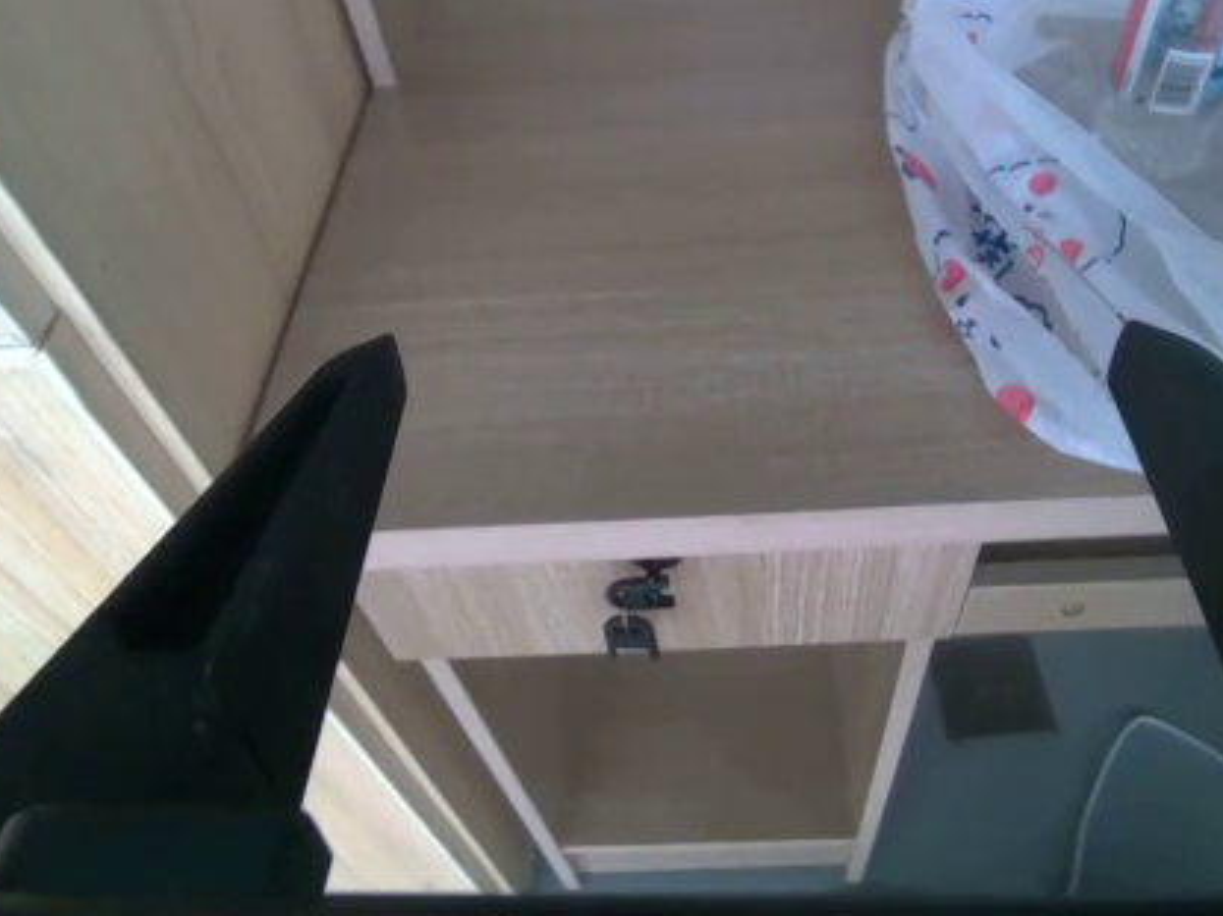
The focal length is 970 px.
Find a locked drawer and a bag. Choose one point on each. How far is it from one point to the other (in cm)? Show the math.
Locked drawer: pixel (861, 593), depth ~ 44.6 cm
Bag: pixel (1091, 213), depth ~ 35.2 cm
Gap in the image plane ~ 17.1 cm
Depth gap = 44.6 - 35.2 = 9.4 cm
Straight-line distance = sqrt(gap in the image plane**2 + depth gap**2) = sqrt(17.1**2 + 9.4**2) = 19.5 cm
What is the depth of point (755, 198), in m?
0.486
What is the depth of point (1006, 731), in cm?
97.7
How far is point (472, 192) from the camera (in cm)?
50.2
